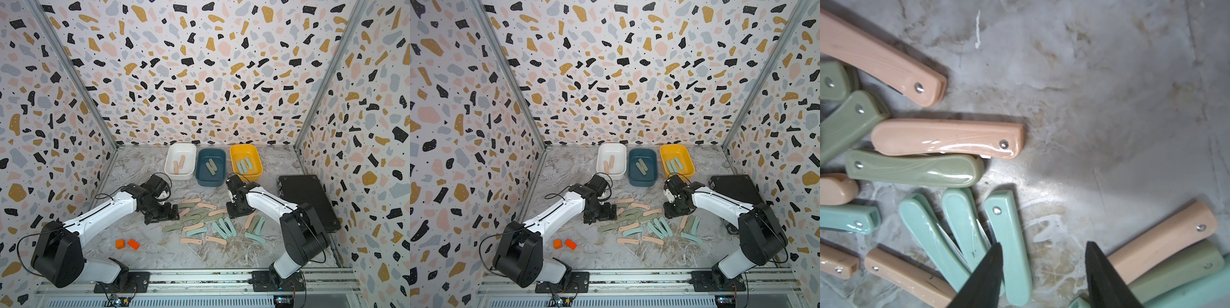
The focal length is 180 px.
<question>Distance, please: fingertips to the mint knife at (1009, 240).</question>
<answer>Around 4.6 centimeters, I'd say.</answer>
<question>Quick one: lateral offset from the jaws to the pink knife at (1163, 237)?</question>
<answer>About 7.9 centimeters to the right.</answer>
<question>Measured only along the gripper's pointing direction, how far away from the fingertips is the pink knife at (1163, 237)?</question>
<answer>2.1 centimeters in the pointing direction.</answer>
